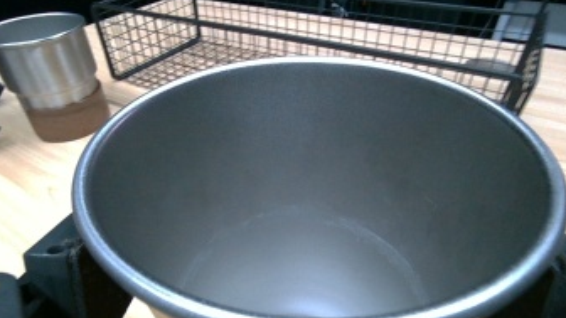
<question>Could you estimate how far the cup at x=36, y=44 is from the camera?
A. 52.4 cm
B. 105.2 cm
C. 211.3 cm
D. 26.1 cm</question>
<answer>D.</answer>
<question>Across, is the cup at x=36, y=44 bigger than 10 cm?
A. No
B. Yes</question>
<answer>A.</answer>
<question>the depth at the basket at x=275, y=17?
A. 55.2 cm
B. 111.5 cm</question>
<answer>A.</answer>
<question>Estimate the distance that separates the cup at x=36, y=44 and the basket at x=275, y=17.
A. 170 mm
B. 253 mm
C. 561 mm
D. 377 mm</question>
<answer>D.</answer>
